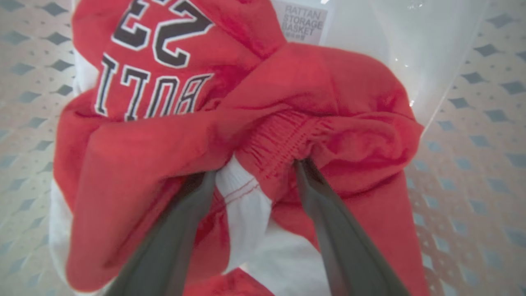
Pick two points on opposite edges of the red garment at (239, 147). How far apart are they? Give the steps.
True size ~ 16.7 cm
Opposite edges: (56, 147), (416, 147)
Apparent size = 416 - 56 = 360 px
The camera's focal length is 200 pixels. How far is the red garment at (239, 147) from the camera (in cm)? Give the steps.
Distance from the camera = focal length * true size / apparent size = 200 * 16.7 / 360 = 9.3 cm
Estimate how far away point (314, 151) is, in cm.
9.2
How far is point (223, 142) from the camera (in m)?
0.085
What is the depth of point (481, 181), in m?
0.080
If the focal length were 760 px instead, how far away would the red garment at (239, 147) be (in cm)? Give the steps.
Distance from the camera = focal length * true size / apparent size = 760 * 16.7 / 360 = 35.3 cm
